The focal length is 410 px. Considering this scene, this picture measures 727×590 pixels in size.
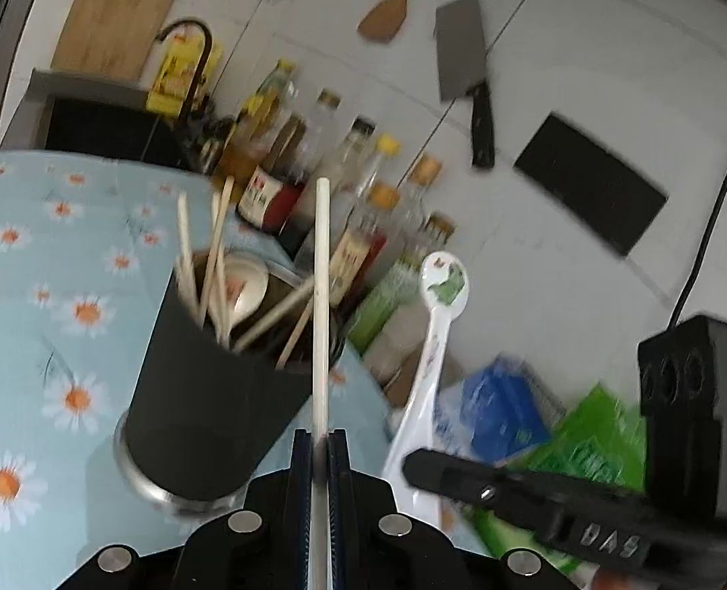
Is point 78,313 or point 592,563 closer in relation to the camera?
point 592,563

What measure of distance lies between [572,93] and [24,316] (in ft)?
2.073

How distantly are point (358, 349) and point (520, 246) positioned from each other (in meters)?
0.243

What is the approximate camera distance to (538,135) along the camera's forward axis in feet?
1.446

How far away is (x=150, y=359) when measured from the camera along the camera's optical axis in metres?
0.215

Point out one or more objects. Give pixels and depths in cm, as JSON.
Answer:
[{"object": "cleaver", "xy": [465, 72], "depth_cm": 50.3}, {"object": "black utensil holder", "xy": [206, 408], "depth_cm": 20.1}, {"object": "green packet", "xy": [583, 449], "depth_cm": 35.2}, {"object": "single pale chopstick", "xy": [321, 308], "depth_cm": 13.2}]

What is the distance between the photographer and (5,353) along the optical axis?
24.9cm

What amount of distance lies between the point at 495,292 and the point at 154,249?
426mm

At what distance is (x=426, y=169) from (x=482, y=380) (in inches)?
10.33

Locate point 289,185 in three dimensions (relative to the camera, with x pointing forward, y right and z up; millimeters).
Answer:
(629, -112, 172)

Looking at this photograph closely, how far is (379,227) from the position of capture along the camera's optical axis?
0.504 meters

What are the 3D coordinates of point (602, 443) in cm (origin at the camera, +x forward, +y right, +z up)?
(34.3, 24.1, -13.7)

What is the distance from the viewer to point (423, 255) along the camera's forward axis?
499 millimetres

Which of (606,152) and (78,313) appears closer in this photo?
(78,313)

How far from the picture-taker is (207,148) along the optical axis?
0.807 metres

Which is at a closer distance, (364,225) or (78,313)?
(78,313)

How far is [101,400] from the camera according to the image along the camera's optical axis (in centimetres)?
28.1

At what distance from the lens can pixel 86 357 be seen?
0.304m
